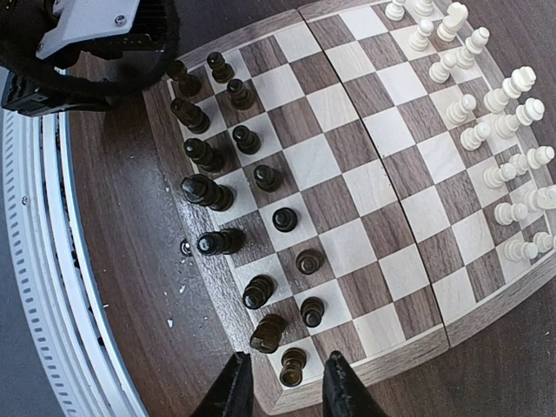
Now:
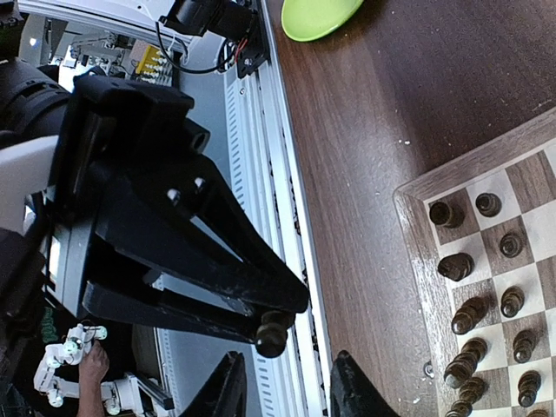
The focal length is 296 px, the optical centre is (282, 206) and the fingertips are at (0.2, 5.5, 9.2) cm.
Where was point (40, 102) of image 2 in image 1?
out of view
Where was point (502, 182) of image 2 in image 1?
[235, 58]
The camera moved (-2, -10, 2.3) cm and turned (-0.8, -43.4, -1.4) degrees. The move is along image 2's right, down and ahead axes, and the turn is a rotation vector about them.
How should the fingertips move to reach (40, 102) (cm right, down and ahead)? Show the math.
Same point in image 1: out of view, so can't triangulate
Depth by eye ≈ 9.0 cm
Right of the camera ≈ -10.2 cm
Down from the camera ≈ -4.4 cm
From the fingertips = (right, down, depth) − fingertips = (-10.2, -4.4, 9.0) − (0.2, 5.5, 9.2) = (-10.4, -9.9, -0.2) cm
Would closing now pinch that exact spot? no
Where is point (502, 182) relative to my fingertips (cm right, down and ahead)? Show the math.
Same point in image 1: (235, 58)
Lens distortion: too large to triangulate
Depth by eye ≈ 14.9 cm
Right of the camera ≈ 13.8 cm
Down from the camera ≈ -1.5 cm
From the fingertips = (right, down, depth) − fingertips = (13.8, -1.5, 14.9) − (0.2, 5.5, 9.2) = (13.6, -7.0, 5.7) cm
Would closing now pinch that exact spot? no
